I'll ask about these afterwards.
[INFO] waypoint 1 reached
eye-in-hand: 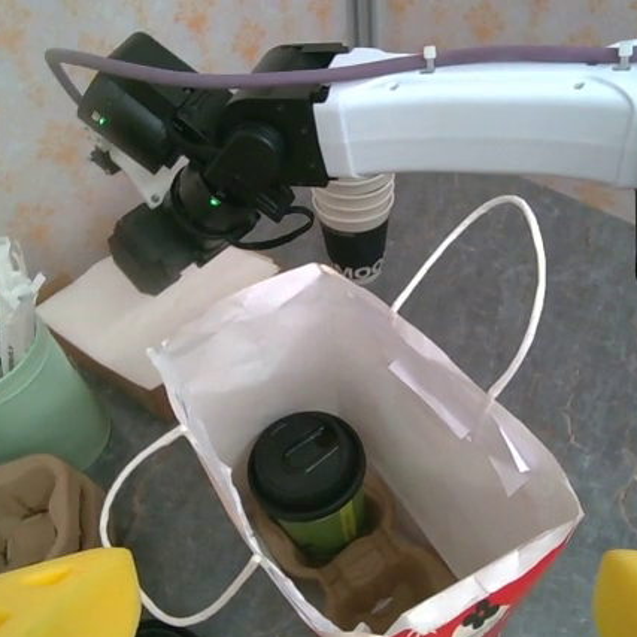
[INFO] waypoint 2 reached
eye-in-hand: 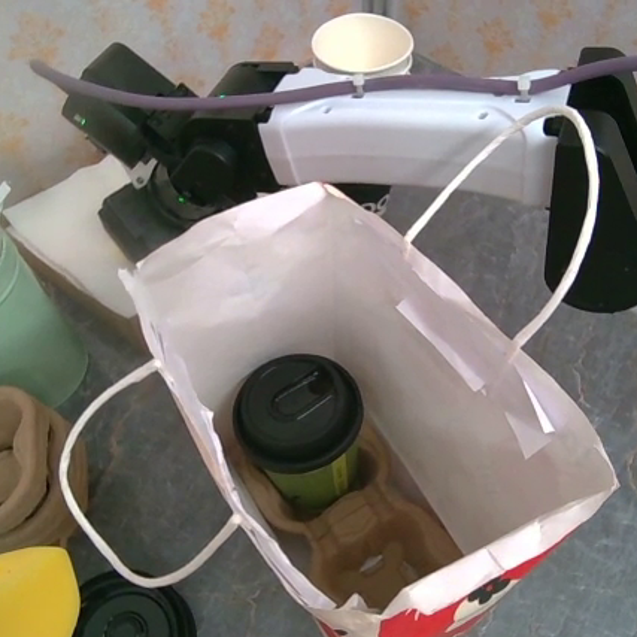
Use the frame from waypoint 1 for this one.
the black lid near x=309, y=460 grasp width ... 0.084m
